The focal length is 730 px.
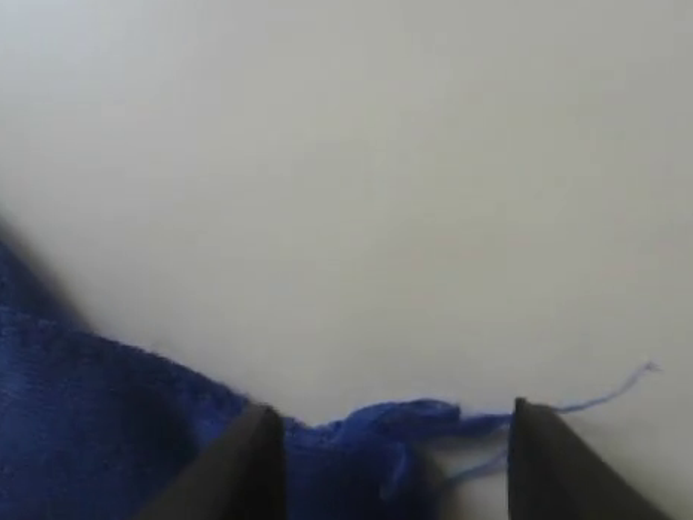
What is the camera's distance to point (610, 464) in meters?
0.092

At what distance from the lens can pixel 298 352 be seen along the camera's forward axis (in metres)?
0.142

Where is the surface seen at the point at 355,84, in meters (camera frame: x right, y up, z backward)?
(0.002, 0.035, -0.144)

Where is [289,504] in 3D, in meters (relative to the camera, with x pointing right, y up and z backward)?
(-0.010, -0.043, -0.130)

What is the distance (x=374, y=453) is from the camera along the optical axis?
0.131 metres

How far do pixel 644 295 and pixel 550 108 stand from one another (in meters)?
0.038

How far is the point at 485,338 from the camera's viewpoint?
133 millimetres

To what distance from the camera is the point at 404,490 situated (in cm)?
13.2

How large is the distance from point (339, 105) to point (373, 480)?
0.072 metres

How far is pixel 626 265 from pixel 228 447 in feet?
0.244

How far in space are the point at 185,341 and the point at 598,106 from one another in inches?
3.58

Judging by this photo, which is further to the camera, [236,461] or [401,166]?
[401,166]

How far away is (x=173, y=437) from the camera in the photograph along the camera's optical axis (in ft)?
0.473

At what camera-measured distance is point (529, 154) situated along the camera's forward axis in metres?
0.134

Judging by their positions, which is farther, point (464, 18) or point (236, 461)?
point (464, 18)

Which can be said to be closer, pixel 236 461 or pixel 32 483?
pixel 236 461

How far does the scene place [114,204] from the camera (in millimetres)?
156
